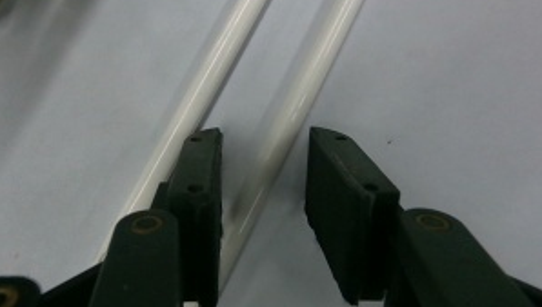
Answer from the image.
depth of the point at [335, 191]
It's roughly 81 millimetres from the lens.
How far does the camera sit from the point at [22, 15]?
Approximately 102 millimetres.
Give me the range from the camera to the point at [471, 218].
Its depth is about 119 millimetres.
